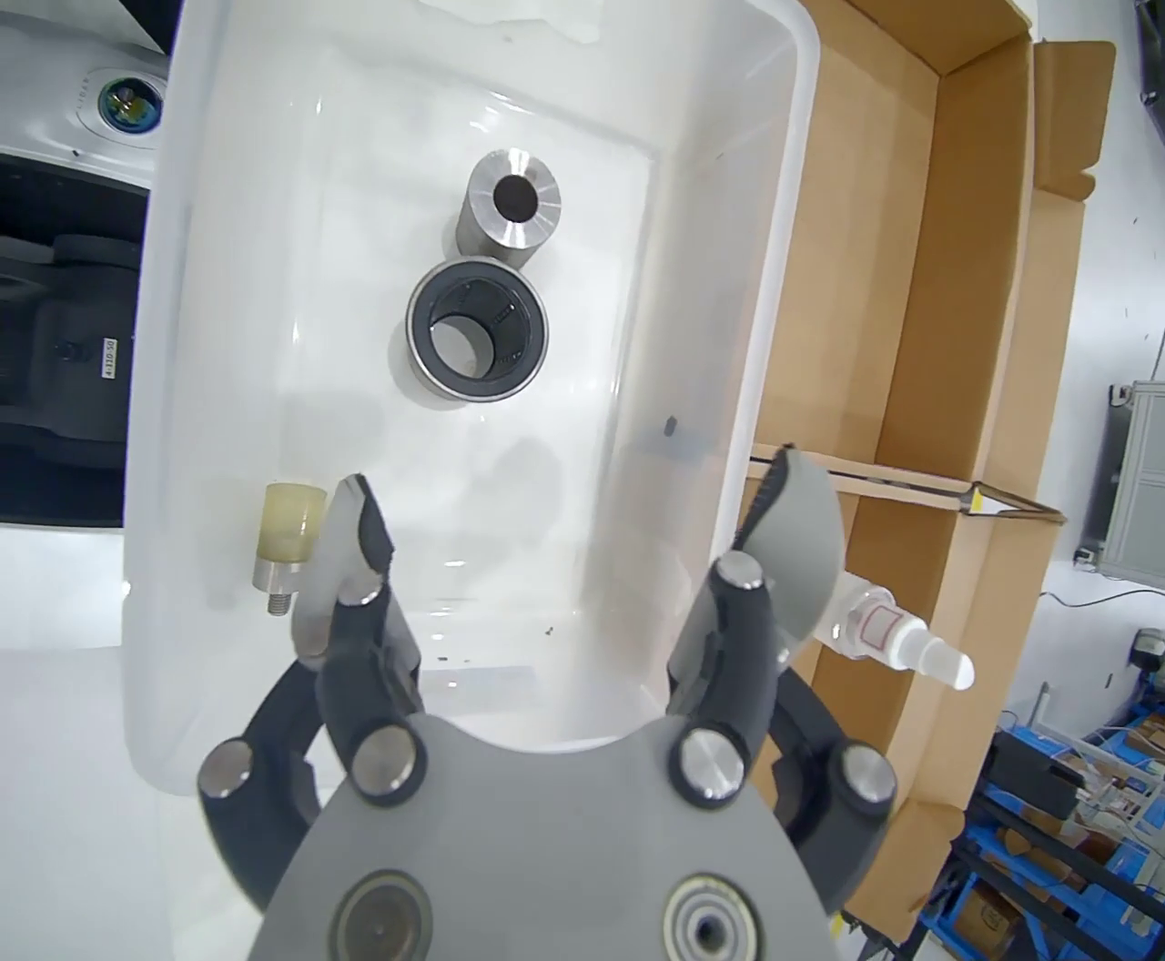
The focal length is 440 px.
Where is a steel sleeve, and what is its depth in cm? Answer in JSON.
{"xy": [508, 204], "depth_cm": 17.1}
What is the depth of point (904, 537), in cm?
29.8
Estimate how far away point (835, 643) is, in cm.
21.2
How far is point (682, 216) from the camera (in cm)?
21.5
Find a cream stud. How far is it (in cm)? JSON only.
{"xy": [289, 537], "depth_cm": 19.5}
